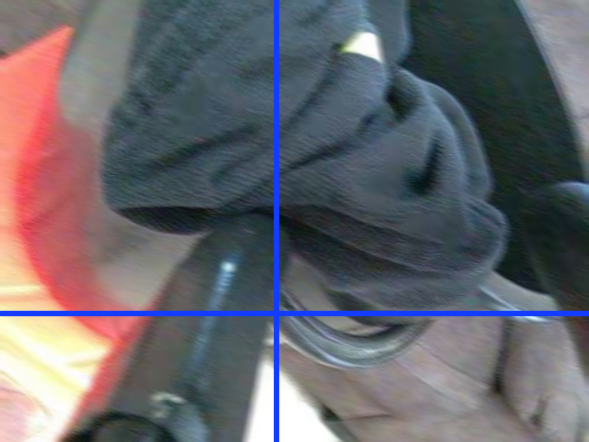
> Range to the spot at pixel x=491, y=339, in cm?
74.7 centimetres.
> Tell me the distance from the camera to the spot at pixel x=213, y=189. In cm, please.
9.0 centimetres.
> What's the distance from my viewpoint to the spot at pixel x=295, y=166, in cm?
9.3 centimetres.
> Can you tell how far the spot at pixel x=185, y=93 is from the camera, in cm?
8.5 centimetres.
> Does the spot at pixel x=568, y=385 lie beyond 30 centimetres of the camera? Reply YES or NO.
YES.
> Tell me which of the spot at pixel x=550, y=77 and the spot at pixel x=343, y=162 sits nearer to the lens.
The spot at pixel x=343, y=162.
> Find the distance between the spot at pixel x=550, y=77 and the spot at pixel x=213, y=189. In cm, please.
34.7 centimetres.
